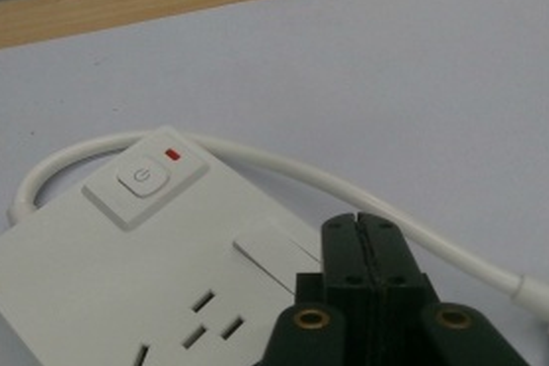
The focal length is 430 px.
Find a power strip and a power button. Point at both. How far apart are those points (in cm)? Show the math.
Power strip: pixel (137, 279), depth ~ 13.4 cm
Power button: pixel (143, 175), depth ~ 15.3 cm
Difference in the image plane ~ 3.5 cm
Depth difference = 15.3 - 13.4 = 1.9 cm
Distance = sqrt(difference in the image plane**2 + depth difference**2) = sqrt(3.5**2 + 1.9**2) = 4.0 cm
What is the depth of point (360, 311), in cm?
8.0
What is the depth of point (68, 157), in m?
0.18
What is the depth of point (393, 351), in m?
0.08
